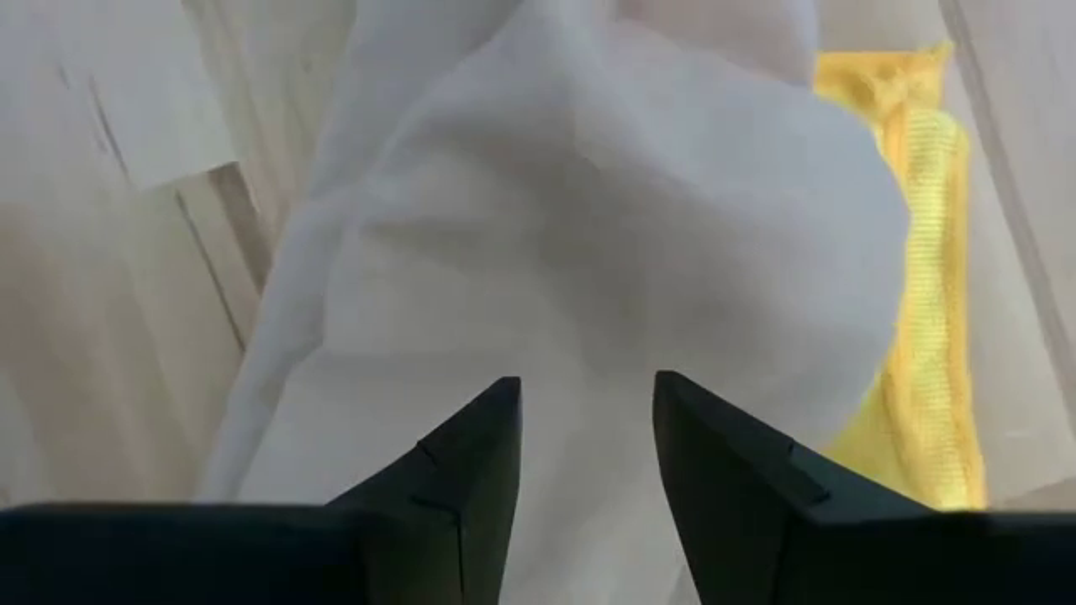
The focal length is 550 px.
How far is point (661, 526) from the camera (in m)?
0.159
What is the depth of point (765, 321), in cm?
15.0
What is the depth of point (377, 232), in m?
0.160
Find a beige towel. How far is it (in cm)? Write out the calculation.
Pixel: (589, 360)
Edges: (309, 186), (874, 374)
Size in pixels = √((874 − 309)² + (374 − 186)²) = 595 px
Real size ≈ 17.7 cm
Distance = focal length × real size ÷ size in pixels = 550 × 17.7 ÷ 595 = 16.4 cm
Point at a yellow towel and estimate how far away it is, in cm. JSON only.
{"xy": [925, 252], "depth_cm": 17.1}
